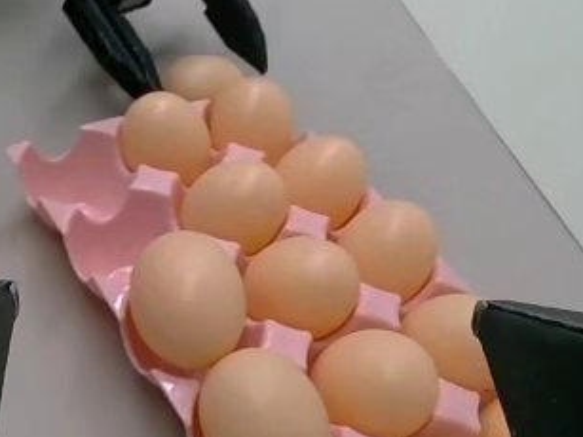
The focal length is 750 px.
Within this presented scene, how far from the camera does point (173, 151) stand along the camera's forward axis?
32.1 centimetres

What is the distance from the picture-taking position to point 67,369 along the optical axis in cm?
27.3

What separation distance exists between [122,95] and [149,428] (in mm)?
197

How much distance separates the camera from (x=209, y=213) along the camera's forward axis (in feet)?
0.982

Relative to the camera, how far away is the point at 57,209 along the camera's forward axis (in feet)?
0.933

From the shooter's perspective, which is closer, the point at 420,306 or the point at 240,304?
the point at 240,304

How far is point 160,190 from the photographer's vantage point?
307 mm

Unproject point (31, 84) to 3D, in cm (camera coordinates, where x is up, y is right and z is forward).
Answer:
(7.0, -13.6, 38.3)

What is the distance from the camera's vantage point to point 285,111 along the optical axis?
0.361 metres

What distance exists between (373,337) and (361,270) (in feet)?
0.144

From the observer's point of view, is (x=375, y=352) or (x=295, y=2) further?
(x=295, y=2)

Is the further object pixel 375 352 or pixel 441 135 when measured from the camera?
pixel 441 135

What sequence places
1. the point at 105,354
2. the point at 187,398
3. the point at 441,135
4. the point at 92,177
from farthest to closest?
the point at 441,135 > the point at 92,177 > the point at 105,354 > the point at 187,398

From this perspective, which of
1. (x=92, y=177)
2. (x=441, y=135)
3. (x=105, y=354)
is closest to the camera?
(x=105, y=354)

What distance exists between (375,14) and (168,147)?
26.9 centimetres

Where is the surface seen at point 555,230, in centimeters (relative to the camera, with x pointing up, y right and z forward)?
(-0.7, 13.9, 41.9)

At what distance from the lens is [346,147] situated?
0.339 meters

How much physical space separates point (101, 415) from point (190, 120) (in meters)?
0.134

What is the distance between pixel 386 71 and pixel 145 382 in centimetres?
28.5

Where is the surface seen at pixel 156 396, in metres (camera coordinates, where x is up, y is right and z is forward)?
(-0.067, -0.051, 0.277)

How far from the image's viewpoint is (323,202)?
0.328m

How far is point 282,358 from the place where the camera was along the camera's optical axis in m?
0.248

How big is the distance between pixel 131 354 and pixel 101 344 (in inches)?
1.34
